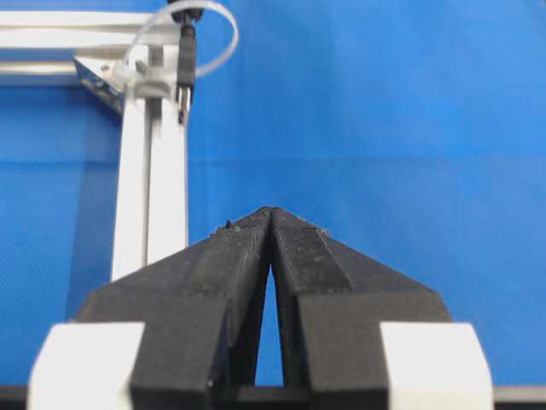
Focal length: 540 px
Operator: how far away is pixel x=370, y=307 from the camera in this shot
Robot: 7.2 centimeters
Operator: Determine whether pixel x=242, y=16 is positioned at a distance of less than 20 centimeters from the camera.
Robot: no
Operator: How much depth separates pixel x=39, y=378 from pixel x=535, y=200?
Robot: 23.4 centimeters
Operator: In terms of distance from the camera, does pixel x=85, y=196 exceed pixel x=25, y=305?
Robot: yes
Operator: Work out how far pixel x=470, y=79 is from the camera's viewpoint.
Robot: 35.3 centimeters
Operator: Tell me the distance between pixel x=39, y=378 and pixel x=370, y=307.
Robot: 4.2 centimeters
